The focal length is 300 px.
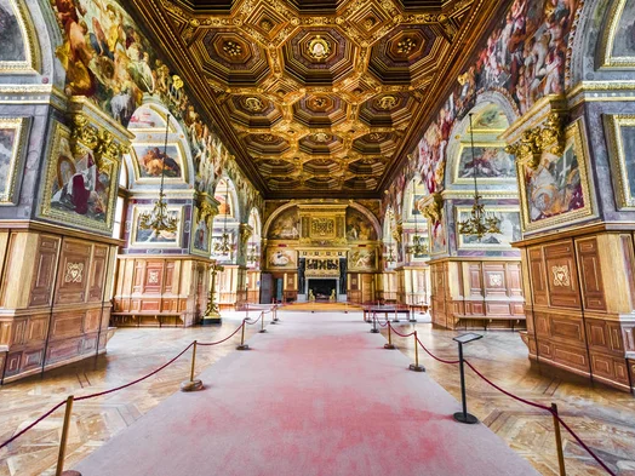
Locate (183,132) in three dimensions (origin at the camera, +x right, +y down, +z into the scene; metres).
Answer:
(-4.47, -3.52, 9.88)

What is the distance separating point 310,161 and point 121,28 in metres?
12.9

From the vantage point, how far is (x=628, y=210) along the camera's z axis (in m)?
4.56

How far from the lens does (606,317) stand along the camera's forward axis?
4513 mm

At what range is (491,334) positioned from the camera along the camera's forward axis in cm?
917

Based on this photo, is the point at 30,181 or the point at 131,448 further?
the point at 30,181

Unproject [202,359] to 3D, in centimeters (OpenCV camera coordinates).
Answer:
(-231, 244, 597)

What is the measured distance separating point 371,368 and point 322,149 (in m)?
14.4

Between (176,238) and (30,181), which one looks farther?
(176,238)

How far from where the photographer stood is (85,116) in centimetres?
555

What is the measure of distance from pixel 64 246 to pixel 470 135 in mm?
11079

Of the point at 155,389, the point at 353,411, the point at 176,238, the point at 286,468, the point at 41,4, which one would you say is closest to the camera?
the point at 286,468

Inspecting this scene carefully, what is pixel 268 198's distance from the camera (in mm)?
24483

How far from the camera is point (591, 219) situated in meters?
4.74

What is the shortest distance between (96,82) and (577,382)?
33.7 ft

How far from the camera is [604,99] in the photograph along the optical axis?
487 centimetres

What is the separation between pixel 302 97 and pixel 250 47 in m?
3.21

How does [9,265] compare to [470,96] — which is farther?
[470,96]

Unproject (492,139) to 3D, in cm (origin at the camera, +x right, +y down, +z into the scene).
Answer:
(579, -325, 979)

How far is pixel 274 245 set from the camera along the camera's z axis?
24.6 metres

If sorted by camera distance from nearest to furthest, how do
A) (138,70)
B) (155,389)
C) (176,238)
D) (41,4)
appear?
(155,389), (41,4), (138,70), (176,238)

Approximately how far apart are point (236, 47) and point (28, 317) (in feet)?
29.7

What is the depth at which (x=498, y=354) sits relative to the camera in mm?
6544
